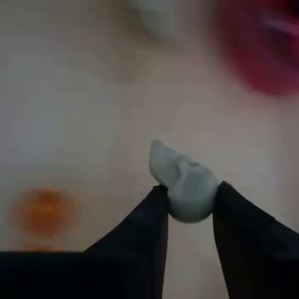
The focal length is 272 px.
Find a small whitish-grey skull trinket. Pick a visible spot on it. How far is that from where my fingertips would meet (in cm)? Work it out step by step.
Where the fingertips would meet: pixel (189, 196), depth ≈ 10.9 cm
Small whitish-grey skull trinket: pixel (184, 190), depth ≈ 9.7 cm
Forward = object depth - fingertip depth = 9.7 - 10.9 = -1.2 cm
Right of the fingertips ≈ -0.3 cm
Down from the fingertips ≈ -0.4 cm
Distance = √(forward² + right² + down²) = √((-1.2)² + (-0.3)² + (-0.4)²) = 1.3 cm
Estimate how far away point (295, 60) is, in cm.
19.1
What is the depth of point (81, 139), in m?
0.15
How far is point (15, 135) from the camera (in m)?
0.14
